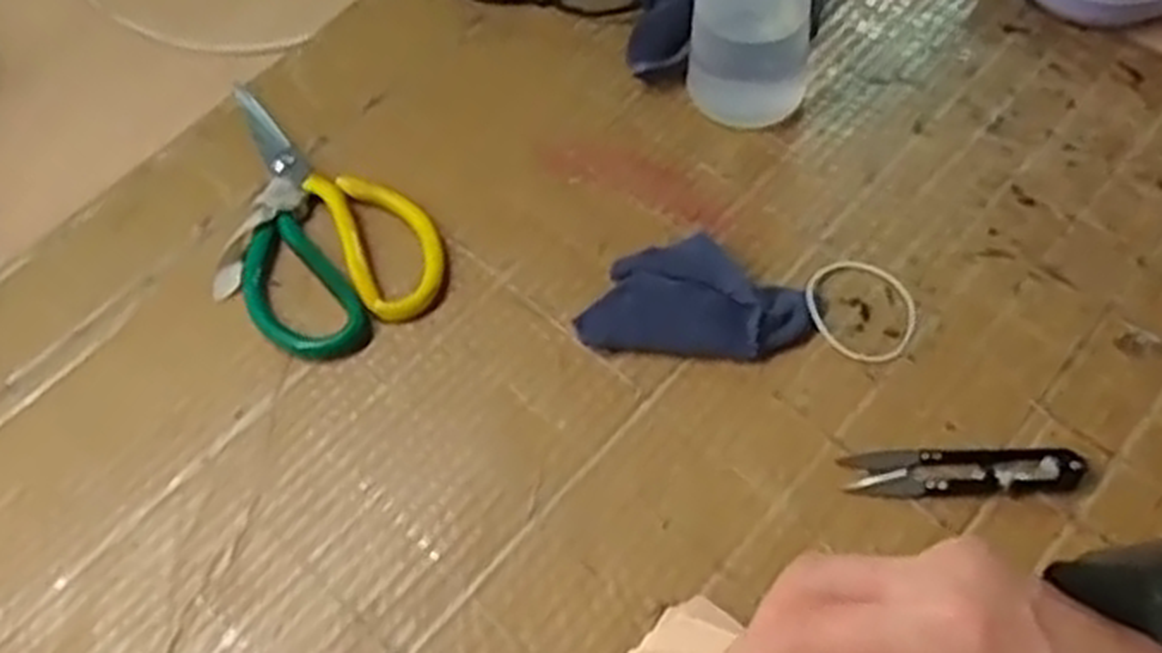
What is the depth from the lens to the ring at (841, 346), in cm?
53.0
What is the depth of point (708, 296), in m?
0.52
